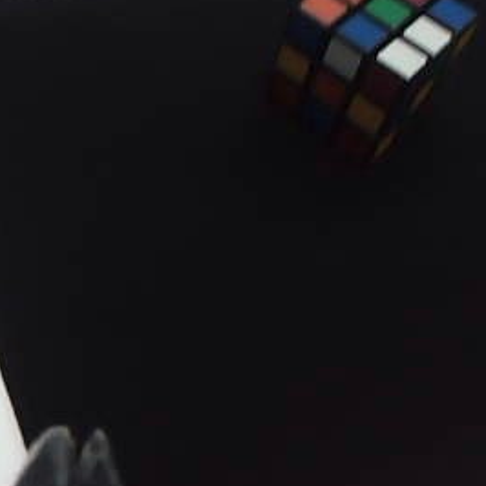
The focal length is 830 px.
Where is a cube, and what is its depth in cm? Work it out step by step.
Position in the image: (373, 37)
Endpoints: (300, 2), (426, 96)
Size in the image = sqrt((426 - 300)^2 + (96 - 2)^2) = 157 px
Real size: about 6.8 cm
Distance = focal length * real size / size in the image = 830 * 6.8 / 157 = 35.9 cm
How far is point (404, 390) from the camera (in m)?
0.300
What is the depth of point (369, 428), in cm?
29.0
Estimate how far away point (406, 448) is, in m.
0.287
